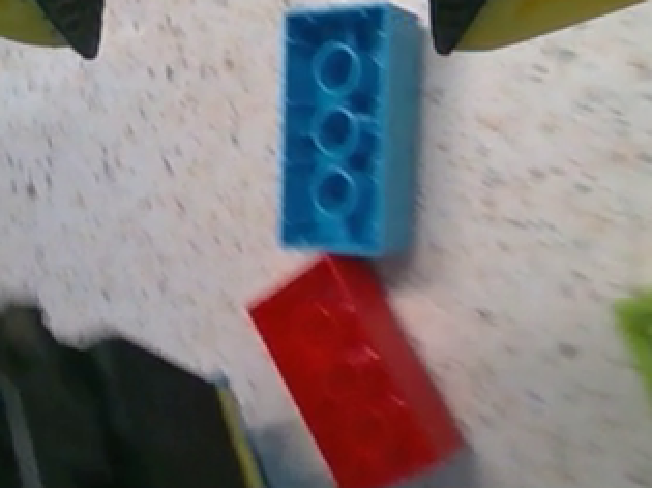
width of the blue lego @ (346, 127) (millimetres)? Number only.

38

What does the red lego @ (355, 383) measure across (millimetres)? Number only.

36

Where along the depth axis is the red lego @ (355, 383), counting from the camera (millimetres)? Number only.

251

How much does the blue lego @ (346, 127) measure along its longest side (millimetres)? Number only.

65

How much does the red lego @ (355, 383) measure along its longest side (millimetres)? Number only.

64

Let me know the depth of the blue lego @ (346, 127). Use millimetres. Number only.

245

